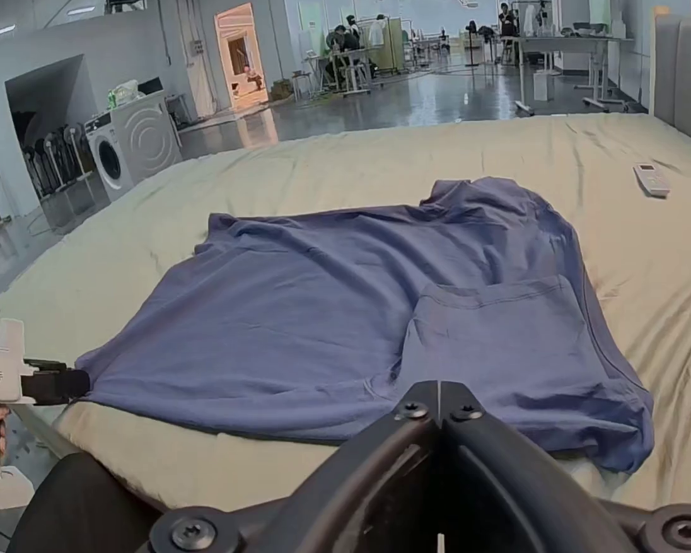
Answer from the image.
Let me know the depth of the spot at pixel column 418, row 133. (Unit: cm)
98.3 cm
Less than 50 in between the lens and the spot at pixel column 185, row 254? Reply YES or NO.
YES
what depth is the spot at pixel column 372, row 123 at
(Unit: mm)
3422 mm
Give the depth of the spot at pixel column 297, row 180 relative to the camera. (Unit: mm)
849 mm
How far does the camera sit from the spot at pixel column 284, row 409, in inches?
12.5 in
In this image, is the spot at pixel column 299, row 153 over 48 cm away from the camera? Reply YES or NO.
YES
